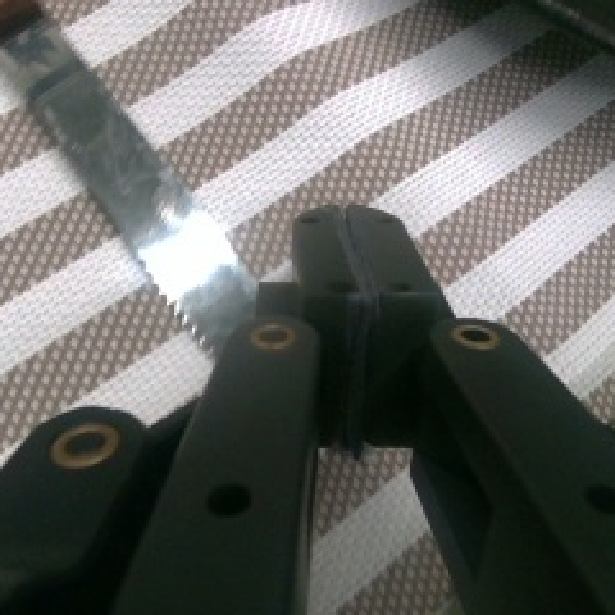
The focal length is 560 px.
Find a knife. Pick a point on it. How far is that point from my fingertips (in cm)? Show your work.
Where the fingertips would meet: pixel (329, 283), depth ~ 10.8 cm
Knife: pixel (108, 165), depth ~ 10.8 cm
Forward = object depth - fingertip depth = 10.8 - 10.8 = 0.0 cm
Right of the fingertips ~ -4.3 cm
Down from the fingertips ~ -2.3 cm
Distance = sqrt(forward**2 + right**2 + down**2) = sqrt(0.0**2 + (-4.3)**2 + (-2.3)**2) = 4.9 cm
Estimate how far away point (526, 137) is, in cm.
12.3
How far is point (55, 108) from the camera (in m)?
0.108
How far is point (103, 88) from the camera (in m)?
0.112
